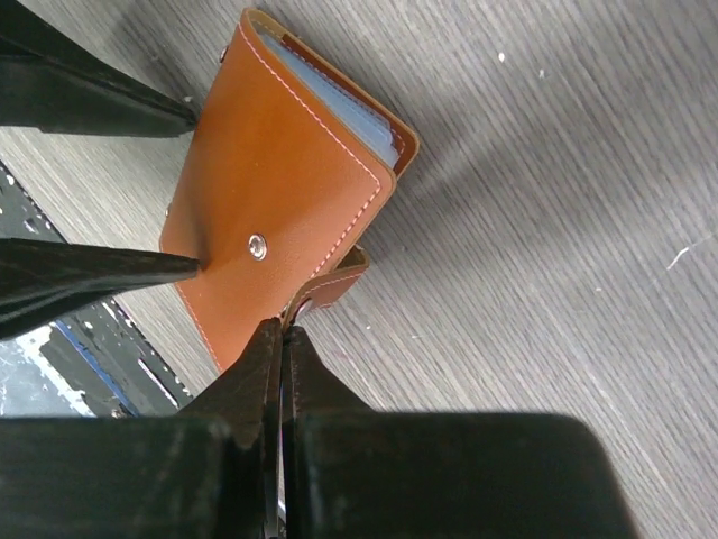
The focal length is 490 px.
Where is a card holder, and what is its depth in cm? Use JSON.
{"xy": [300, 156], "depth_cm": 14.1}
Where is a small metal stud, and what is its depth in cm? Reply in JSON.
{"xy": [257, 241], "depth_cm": 16.2}
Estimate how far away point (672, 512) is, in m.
0.182
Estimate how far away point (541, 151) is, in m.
0.142
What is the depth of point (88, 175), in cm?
23.5
